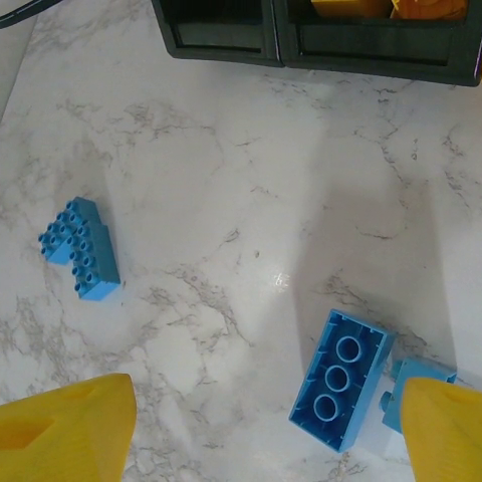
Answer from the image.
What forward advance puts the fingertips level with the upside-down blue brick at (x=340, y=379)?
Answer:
0.088 m
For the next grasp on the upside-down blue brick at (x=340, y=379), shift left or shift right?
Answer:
right
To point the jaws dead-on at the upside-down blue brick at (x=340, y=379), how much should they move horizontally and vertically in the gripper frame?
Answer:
0.037 m right, then 0.078 m down
